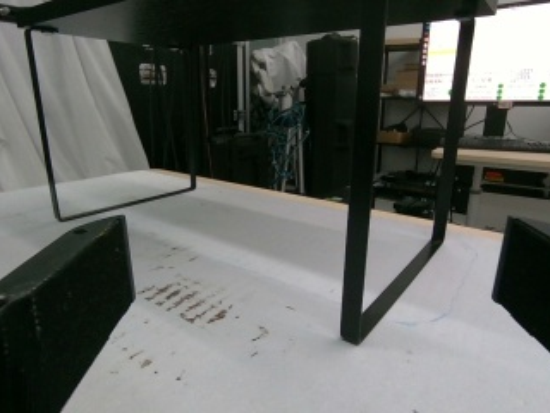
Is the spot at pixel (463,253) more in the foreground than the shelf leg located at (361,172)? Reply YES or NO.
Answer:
NO
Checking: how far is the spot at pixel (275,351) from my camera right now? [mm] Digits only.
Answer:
206
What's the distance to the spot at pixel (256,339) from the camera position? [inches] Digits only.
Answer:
8.5
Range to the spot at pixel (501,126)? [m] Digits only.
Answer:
1.467
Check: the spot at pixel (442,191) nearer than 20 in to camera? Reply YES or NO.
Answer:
YES
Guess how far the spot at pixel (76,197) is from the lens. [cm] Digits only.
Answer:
52.7
